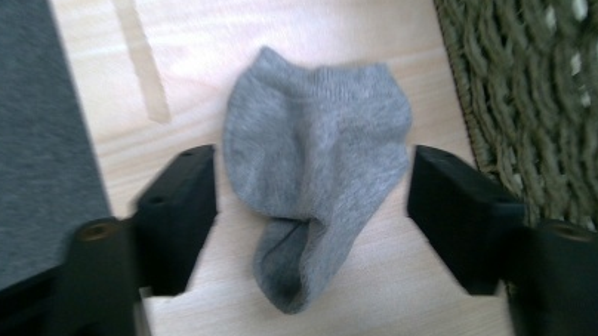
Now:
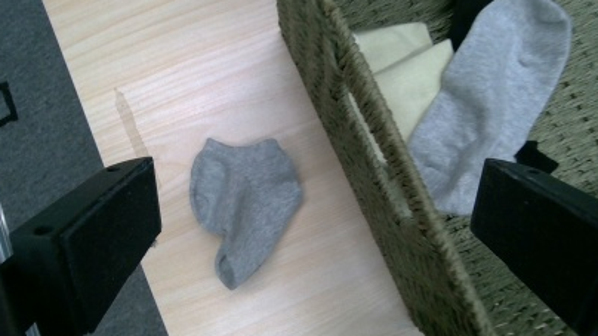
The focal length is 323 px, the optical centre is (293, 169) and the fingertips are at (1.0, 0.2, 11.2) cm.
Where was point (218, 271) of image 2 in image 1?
[259, 275]
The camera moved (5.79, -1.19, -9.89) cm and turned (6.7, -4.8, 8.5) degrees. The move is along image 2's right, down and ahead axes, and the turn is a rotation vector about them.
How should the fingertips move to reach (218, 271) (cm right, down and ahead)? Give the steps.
In image 1: (259, 275)
Lens distortion: small
Without the rotation = (259, 275) rotated by (-6.7, 4.8, -8.5) degrees = (305, 320)
Parallax in x = 305 - 218 = 87 px
Pixels from centre = 305 - 293 = 12 px
Depth = (focal length · move right - pixels from centre · move ahead) / parallax = (323 · 5.79 - 12 · (-9.89)) / 87 = (1870.17 - (-118.68)) / 87 = 1988.85 / 87 = 22.9 cm
Right of the camera = (x - centre x) · depth / focal length = (218 - 293) · 22.9 / 323 = -5.3 cm
Down from the camera = (y - centre y) · depth / focal length = (271 - 169) · 22.9 / 323 = 7.2 cm
Offset = (right, down, depth) - fingertips = (-5.3, 7.2, 22.9) - (1.0, 0.2, 11.2) = (-6.3, 7.0, 11.7) cm
If I closed now, would that point be between the fingertips? no
